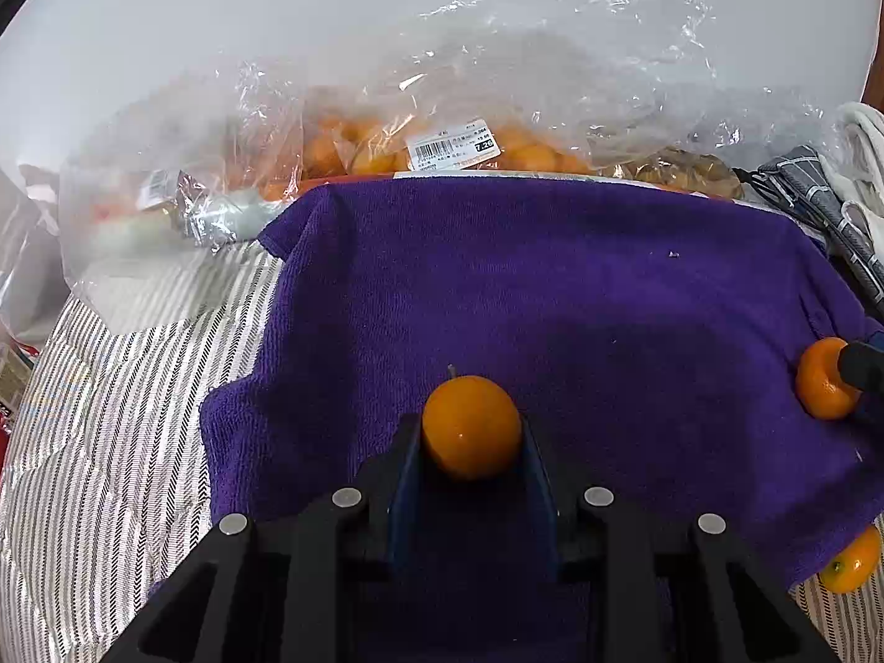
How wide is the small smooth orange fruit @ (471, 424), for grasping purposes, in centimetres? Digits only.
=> 2.9
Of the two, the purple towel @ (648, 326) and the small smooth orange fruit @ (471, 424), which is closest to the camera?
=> small smooth orange fruit
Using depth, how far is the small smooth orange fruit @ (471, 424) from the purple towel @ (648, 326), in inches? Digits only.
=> 4.3
